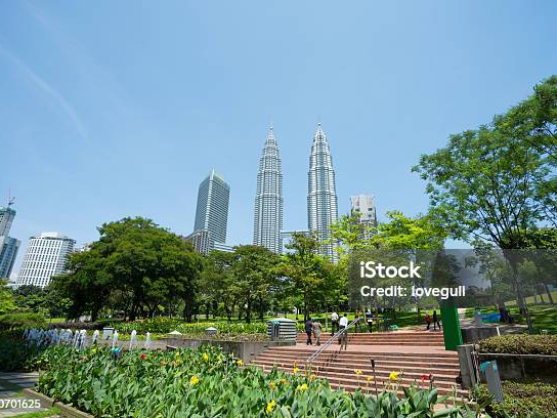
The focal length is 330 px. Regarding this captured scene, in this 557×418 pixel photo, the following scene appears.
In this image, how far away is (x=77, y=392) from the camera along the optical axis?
6.84 metres

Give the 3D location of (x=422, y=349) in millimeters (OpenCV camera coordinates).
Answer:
(5958, 5835, 13235)

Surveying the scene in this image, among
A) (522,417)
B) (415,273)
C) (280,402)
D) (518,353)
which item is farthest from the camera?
(415,273)

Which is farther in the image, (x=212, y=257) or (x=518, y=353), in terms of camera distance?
(x=212, y=257)

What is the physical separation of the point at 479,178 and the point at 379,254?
10194 mm

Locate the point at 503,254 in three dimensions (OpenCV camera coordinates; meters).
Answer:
(14.29, 2.91, 20.12)

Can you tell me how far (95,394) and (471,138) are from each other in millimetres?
22600

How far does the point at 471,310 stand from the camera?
1072 inches

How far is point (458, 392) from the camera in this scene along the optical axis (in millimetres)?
8735

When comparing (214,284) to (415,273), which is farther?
(214,284)

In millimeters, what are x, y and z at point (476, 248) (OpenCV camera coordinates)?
(13454, 2692, 21565)

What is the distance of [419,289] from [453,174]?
8345mm

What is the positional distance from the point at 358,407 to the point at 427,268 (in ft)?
72.0

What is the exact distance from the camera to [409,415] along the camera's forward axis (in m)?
3.34

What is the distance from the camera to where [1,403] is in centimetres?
781

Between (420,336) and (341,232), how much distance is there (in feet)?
50.2

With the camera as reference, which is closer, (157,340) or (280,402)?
(280,402)

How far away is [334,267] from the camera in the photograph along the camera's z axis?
2978 cm

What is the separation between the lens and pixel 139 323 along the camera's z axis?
30120 millimetres

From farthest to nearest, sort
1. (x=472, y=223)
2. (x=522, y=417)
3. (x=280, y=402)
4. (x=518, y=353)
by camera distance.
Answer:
1. (x=472, y=223)
2. (x=518, y=353)
3. (x=522, y=417)
4. (x=280, y=402)

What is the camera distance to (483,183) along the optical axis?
59.7 ft

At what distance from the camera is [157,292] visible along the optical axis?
34.9 meters

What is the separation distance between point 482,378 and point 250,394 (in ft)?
25.5
